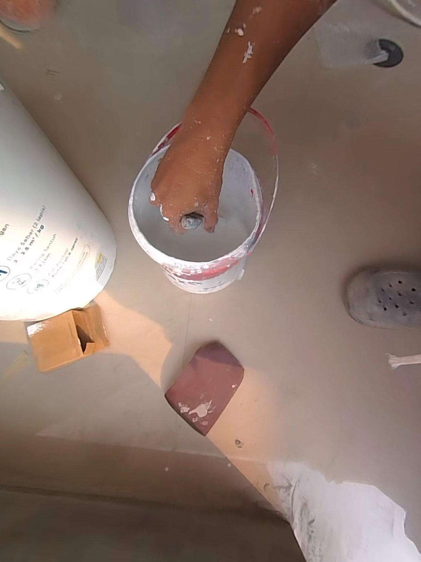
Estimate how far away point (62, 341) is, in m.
0.431
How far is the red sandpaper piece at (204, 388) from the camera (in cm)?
43.8
